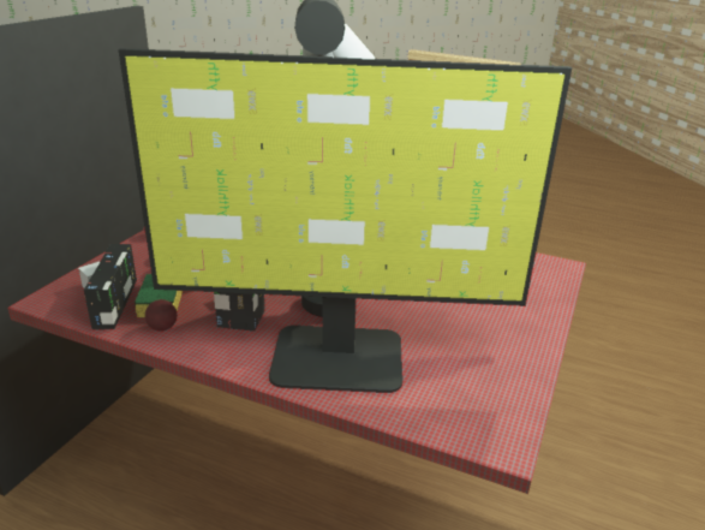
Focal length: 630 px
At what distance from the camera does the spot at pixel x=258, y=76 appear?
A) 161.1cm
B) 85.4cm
B

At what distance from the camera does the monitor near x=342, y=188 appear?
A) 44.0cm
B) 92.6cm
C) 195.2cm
B

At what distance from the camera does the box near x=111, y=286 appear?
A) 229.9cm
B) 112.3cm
B

